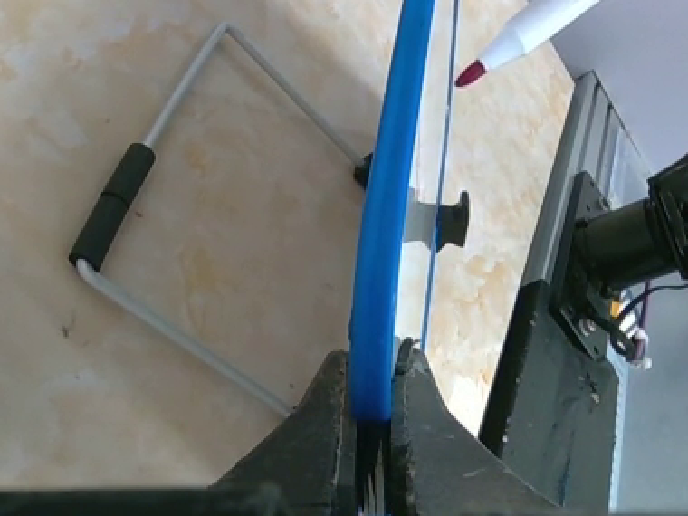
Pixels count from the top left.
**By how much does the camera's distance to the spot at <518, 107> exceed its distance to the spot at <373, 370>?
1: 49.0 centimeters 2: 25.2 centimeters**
1: 49.0 centimeters

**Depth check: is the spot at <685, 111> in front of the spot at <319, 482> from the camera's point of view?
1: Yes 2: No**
2: No

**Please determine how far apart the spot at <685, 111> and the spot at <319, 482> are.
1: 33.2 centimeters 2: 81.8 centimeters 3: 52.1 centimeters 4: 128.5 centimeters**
2: 81.8 centimeters

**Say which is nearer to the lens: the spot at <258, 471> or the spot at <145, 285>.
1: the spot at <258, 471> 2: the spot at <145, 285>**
1: the spot at <258, 471>

